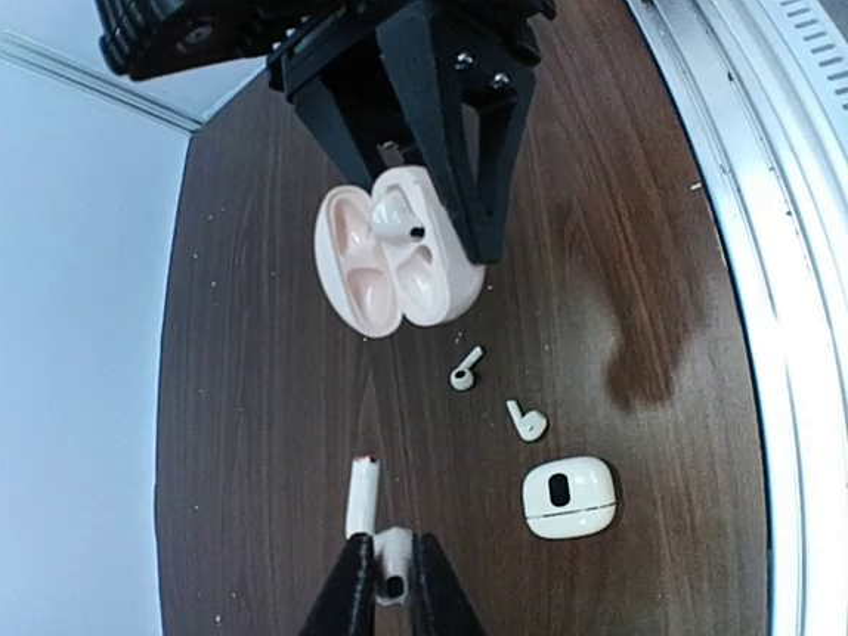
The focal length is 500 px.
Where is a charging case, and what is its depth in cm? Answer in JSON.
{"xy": [380, 282], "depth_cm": 15.6}
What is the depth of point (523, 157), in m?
0.341
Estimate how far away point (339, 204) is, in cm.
15.1
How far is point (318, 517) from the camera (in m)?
0.397
